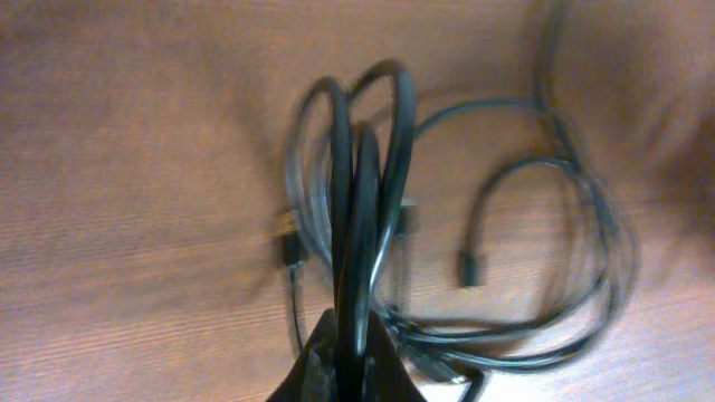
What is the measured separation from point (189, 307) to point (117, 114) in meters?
0.112

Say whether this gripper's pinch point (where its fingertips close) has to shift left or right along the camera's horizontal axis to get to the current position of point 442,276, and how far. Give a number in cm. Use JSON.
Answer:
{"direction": "right", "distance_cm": 5.9}

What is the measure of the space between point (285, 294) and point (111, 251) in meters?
0.095

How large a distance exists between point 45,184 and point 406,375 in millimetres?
209

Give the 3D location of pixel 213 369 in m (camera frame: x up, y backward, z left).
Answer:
(-0.094, -0.201, 0.081)

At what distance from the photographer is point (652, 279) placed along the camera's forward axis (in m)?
0.313

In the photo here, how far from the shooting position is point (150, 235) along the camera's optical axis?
7.69 inches

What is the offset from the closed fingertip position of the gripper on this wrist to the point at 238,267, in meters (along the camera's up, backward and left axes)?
(-0.004, -0.113, 0.068)

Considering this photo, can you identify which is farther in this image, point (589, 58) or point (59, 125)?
point (589, 58)

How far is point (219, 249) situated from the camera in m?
0.206

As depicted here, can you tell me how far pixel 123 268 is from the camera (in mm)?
191

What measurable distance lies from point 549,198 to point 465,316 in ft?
0.377

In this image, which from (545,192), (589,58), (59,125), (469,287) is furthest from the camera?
(589,58)

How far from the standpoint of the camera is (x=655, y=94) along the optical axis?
327 mm

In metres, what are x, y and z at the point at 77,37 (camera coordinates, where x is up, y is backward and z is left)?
(0.087, -0.190, 0.149)

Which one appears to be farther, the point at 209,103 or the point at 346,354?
the point at 209,103

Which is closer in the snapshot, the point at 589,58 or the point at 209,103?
the point at 209,103

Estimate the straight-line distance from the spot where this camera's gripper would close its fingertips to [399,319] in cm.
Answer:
15.1

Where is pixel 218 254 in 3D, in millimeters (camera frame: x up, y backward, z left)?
(-30, -206, 80)

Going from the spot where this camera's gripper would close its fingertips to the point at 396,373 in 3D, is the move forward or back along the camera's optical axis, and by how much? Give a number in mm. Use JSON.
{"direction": "back", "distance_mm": 32}

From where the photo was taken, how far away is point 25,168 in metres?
0.180

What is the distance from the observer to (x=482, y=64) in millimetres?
269

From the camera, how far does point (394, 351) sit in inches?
2.84

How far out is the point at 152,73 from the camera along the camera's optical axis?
201 mm

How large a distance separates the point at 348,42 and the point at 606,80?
23.1 cm

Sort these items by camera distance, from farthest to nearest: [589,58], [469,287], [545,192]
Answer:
[589,58] → [545,192] → [469,287]

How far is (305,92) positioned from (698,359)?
0.412 meters
